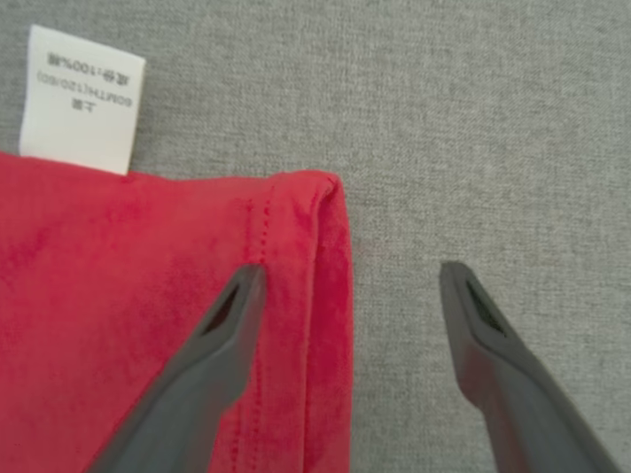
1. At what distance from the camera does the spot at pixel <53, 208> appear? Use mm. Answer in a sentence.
The spot at pixel <53, 208> lies at roughly 119 millimeters from the camera.
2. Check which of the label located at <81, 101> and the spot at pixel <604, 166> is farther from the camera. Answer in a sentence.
In terms of distance to the camera, between the label located at <81, 101> and the spot at pixel <604, 166> the larger belongs to the spot at pixel <604, 166>.
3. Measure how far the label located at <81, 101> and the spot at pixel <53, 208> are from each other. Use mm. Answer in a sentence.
The distance separating the label located at <81, 101> and the spot at pixel <53, 208> is roughly 30 millimeters.
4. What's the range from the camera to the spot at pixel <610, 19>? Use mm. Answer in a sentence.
Seen from the camera, the spot at pixel <610, 19> lies at a depth of 156 millimeters.
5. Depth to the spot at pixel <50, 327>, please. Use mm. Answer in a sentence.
Relative to the camera, the spot at pixel <50, 327> sits at a depth of 117 millimeters.
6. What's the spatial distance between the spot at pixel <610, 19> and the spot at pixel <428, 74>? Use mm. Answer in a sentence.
Going straight from the spot at pixel <610, 19> to the spot at pixel <428, 74> covers 78 millimeters.
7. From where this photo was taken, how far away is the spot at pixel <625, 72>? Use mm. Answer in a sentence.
The z-distance from the camera to the spot at pixel <625, 72> is 152 millimeters.
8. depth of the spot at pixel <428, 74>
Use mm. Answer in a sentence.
The spot at pixel <428, 74> sits 142 millimeters from the camera.
